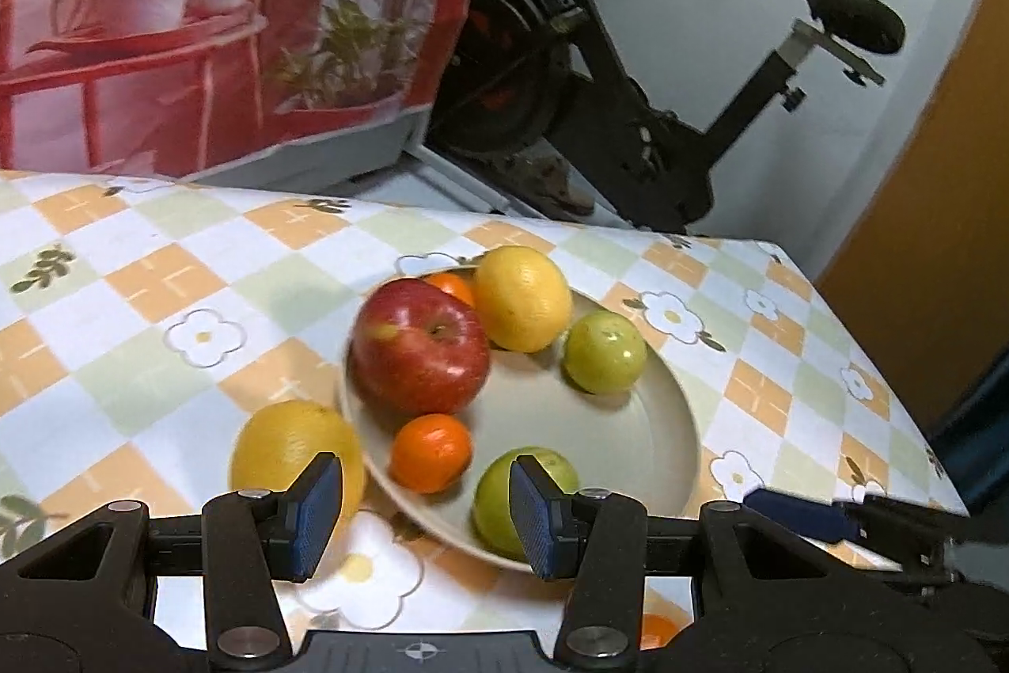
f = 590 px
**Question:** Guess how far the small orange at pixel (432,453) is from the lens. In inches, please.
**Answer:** about 9.8 inches

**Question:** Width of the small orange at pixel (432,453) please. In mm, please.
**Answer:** about 36 millimetres

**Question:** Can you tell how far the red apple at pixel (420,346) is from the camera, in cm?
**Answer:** about 25.9 centimetres

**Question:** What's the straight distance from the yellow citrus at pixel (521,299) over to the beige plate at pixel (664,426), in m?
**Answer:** about 0.111 metres

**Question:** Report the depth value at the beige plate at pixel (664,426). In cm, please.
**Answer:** about 31.6 centimetres

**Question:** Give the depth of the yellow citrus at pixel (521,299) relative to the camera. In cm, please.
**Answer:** about 31.6 centimetres

